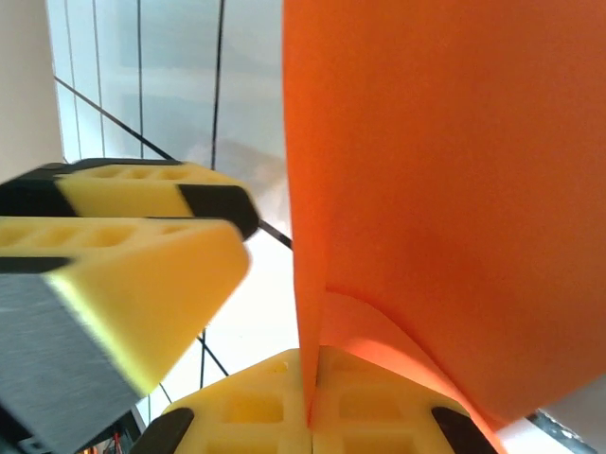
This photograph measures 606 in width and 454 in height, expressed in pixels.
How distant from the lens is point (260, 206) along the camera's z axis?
0.156 m

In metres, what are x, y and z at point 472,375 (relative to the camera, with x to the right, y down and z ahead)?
(0.040, 0.034, 0.088)

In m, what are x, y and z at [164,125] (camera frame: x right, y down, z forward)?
(-0.081, -0.062, 0.219)

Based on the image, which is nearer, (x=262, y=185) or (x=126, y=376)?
(x=126, y=376)

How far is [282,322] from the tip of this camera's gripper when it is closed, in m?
0.065

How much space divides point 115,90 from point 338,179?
0.816 ft

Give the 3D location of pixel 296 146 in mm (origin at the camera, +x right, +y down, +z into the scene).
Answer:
(-2, -26, 116)

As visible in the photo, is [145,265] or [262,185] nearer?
[145,265]

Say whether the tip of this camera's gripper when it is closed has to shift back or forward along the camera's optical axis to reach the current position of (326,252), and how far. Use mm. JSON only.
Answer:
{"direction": "forward", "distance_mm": 20}

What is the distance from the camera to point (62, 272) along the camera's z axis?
7.0 cm

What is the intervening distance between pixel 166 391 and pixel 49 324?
26.5cm

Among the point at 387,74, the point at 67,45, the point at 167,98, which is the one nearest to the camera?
the point at 387,74

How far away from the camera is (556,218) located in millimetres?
69

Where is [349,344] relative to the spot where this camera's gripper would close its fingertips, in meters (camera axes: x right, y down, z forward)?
(0.011, -0.002, 0.013)

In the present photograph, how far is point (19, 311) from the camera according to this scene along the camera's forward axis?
73 mm

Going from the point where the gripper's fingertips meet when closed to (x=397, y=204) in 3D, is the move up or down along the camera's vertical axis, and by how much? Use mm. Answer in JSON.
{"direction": "up", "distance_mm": 41}

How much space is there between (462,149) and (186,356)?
9.23 inches

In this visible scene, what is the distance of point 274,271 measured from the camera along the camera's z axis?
15.6 cm

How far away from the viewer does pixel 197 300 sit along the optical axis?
88mm

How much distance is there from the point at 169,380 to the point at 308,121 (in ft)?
0.854

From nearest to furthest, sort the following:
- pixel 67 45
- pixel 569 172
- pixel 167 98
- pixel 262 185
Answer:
pixel 569 172 < pixel 262 185 < pixel 167 98 < pixel 67 45

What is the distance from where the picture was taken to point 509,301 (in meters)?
0.078

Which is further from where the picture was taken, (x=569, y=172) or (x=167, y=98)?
(x=167, y=98)

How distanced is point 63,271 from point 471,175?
3.29 inches

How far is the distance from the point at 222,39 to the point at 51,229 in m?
0.109

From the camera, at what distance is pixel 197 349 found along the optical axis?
237 millimetres

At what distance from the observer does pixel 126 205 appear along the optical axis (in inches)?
4.61
